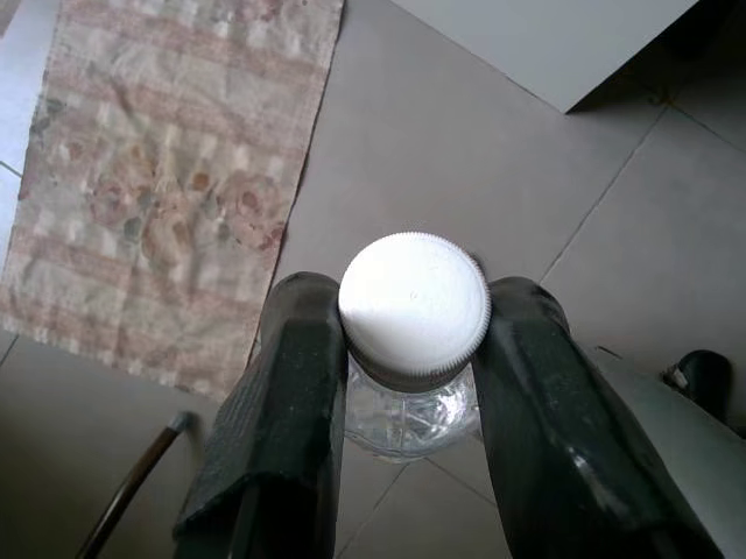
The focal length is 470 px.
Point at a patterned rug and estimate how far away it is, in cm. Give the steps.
Location: (163, 176)
Endpoints: (30, 135), (291, 203)
Apparent span = sqrt((291 - 30)^2 + (203 - 135)^2) = 270 px
Real span ≈ 39.8 cm
Depth = focal length * real span / apparent span = 470 * 39.8 / 270 = 69.3 cm
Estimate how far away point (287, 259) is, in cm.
65.9
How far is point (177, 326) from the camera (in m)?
0.680
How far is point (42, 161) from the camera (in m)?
0.677
